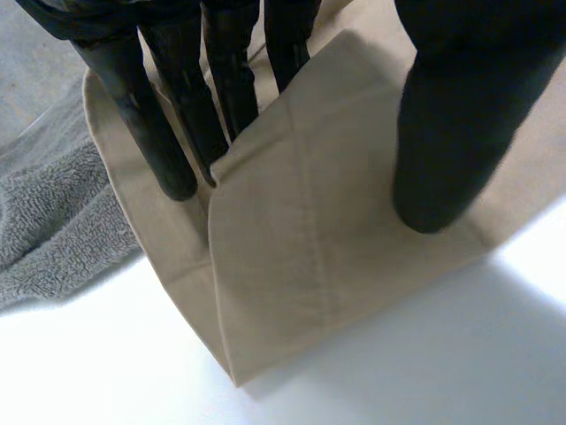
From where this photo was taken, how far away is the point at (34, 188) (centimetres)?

21

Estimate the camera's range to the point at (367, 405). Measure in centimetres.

13

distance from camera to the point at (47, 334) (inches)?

8

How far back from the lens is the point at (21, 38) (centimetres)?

55

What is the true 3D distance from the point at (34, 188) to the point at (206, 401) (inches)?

7

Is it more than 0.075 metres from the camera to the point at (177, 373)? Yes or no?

yes

